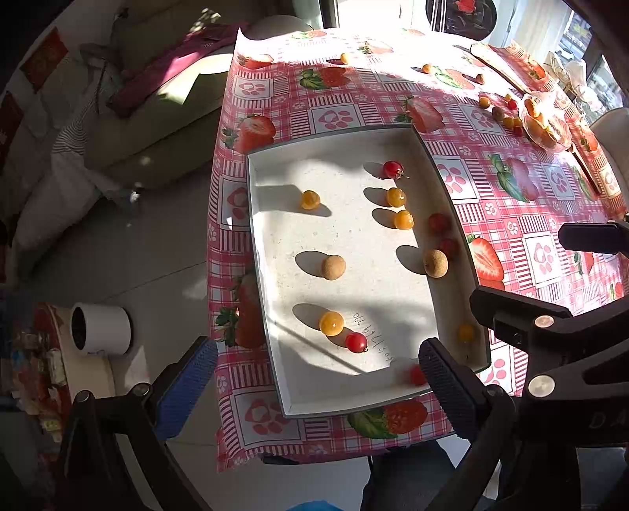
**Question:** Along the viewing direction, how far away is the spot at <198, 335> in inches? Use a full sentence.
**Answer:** The spot at <198, 335> has a depth from the camera of 33 inches.

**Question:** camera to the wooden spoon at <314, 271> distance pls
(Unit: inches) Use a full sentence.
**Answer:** I can't tell, because I don't see any wooden spoon.

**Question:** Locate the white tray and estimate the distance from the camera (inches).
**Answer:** <275, 370>, 8 inches

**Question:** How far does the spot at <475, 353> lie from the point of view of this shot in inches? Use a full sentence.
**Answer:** The spot at <475, 353> is at a depth of 8 inches.

